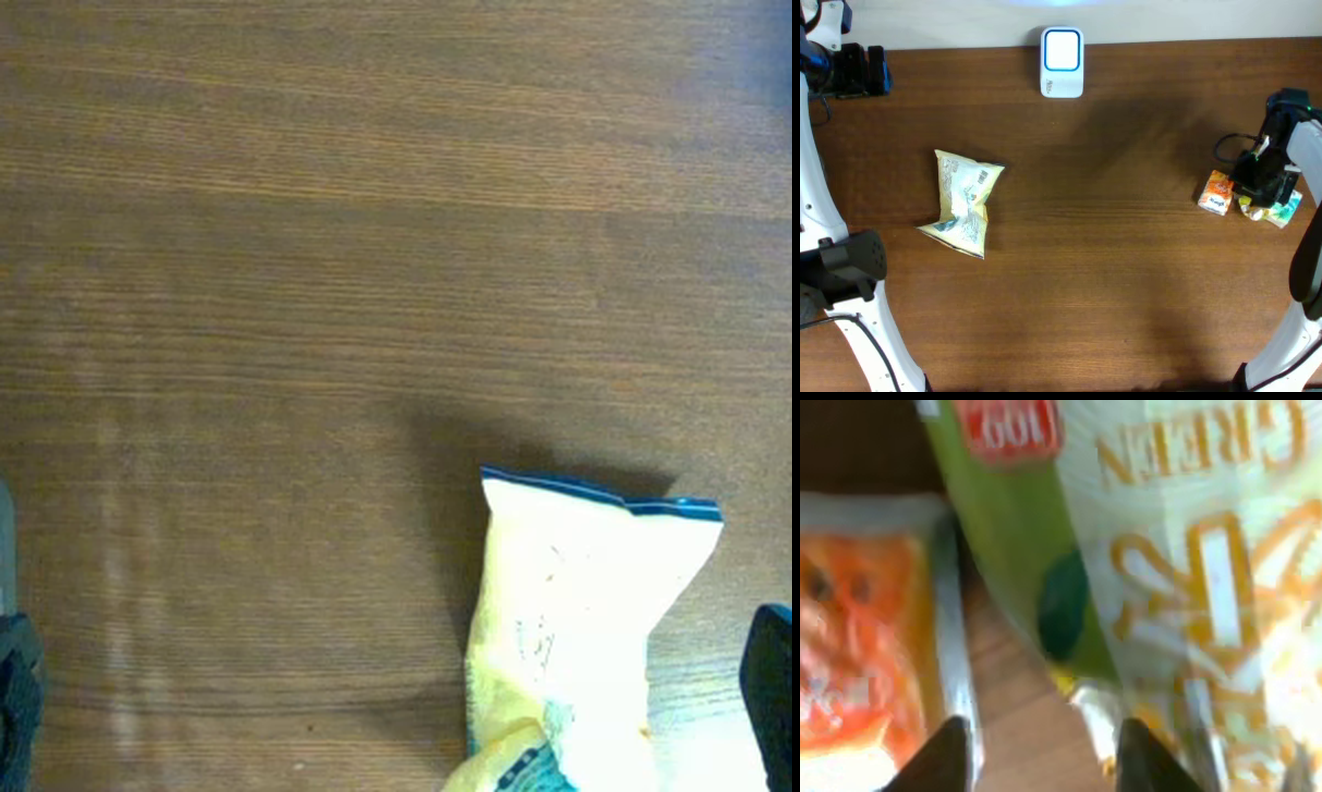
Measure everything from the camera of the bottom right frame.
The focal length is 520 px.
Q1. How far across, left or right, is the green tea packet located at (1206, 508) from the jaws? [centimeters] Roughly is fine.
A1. right by 2 centimeters

